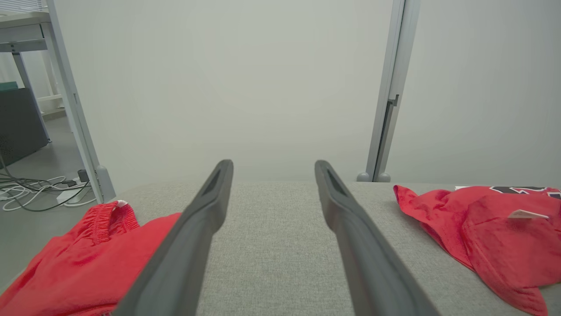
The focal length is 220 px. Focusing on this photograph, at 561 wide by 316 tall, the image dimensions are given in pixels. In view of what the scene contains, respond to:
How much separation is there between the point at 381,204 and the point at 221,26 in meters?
0.59

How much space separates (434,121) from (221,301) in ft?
2.41

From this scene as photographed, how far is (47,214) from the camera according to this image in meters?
0.92

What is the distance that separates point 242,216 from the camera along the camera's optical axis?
337 millimetres

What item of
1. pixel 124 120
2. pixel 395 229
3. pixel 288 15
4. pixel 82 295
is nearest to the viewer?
pixel 82 295

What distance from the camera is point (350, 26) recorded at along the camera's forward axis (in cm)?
57.0

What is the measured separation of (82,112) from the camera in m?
0.71

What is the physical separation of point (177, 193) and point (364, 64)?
582 millimetres

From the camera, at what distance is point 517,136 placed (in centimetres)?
65.1

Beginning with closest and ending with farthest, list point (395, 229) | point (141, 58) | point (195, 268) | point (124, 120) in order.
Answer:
point (195, 268) → point (395, 229) → point (141, 58) → point (124, 120)

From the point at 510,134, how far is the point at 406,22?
0.50m

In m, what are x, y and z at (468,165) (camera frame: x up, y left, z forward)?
(-0.040, -0.627, 0.700)

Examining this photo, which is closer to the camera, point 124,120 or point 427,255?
point 427,255

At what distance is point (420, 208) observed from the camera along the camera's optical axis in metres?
0.31

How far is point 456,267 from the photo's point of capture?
0.24 meters

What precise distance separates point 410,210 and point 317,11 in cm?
53.0

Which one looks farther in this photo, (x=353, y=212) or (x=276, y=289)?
(x=276, y=289)

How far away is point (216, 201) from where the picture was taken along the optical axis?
0.257 feet

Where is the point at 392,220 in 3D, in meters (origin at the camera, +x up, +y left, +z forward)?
(-0.101, -0.167, 0.320)

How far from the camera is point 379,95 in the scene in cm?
63.6

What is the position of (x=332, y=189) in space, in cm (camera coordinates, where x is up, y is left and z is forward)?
(-1.4, -2.1, 8.6)

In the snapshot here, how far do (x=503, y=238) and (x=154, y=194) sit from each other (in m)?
0.54

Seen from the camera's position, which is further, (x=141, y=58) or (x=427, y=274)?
(x=141, y=58)
